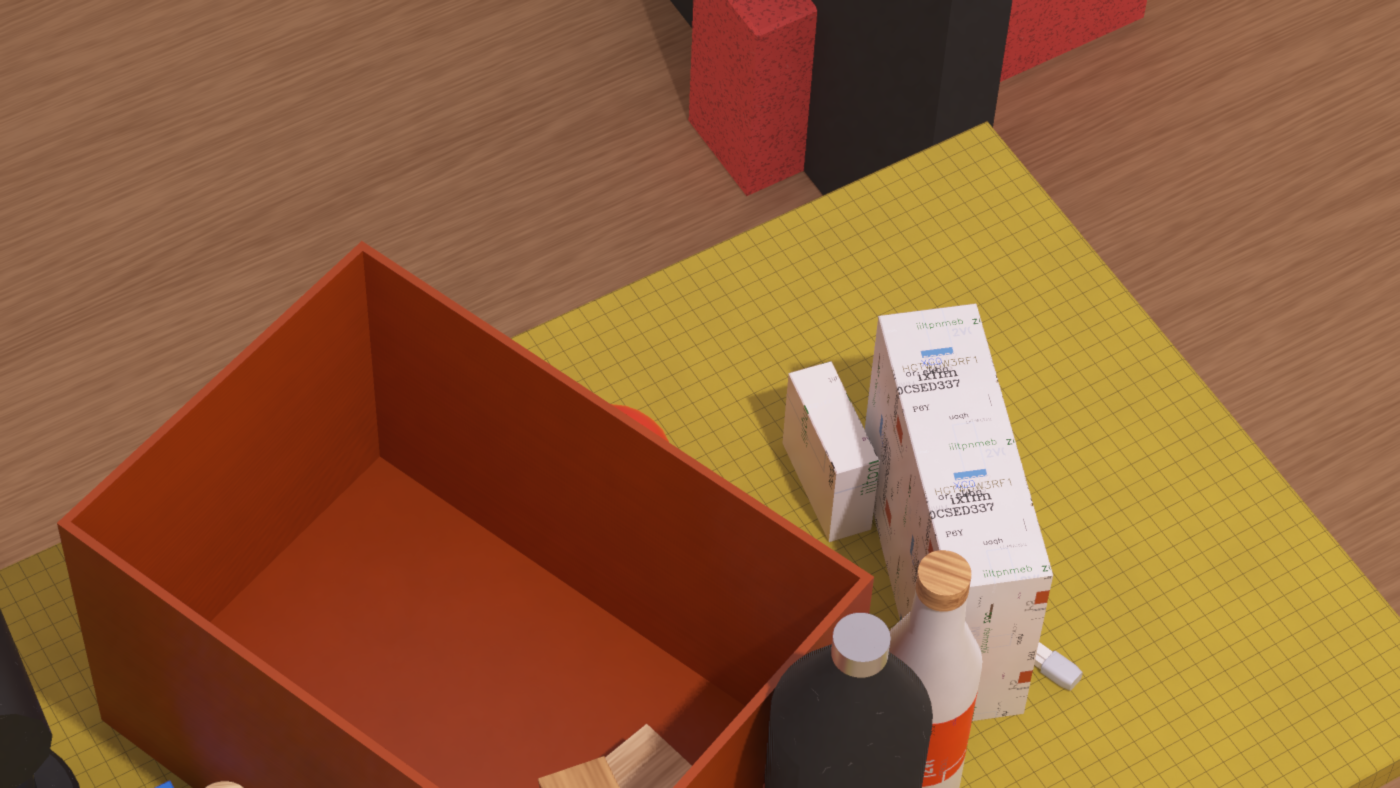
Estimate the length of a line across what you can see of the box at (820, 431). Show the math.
Physical size ≈ 11.3 cm
Edge pixels: (793, 372), (867, 530)
Size in pixels = sqrt((867 - 793)^2 + (530 - 372)^2) = 174 px
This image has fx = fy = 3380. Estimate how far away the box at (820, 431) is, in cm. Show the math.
Depth = focal length * physical size / size in pixels = 3380 * 11.3 / 174 = 219.5 cm
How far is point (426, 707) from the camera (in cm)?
208.9
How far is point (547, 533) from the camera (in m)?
2.114
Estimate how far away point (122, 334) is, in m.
3.394
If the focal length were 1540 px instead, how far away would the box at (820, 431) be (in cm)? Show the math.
Depth = focal length * physical size / size in pixels = 1540 * 11.3 / 174 = 100.0 cm
